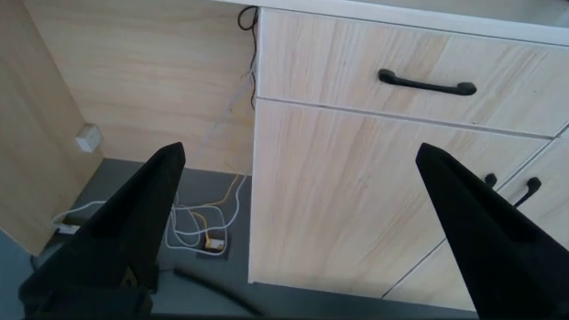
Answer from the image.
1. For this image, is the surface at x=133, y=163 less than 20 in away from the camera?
Nope.
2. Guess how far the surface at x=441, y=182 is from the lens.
That's 10.8 cm.
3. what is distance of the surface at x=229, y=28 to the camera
It's 90.5 cm away.
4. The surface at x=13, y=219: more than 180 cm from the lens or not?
Nope.
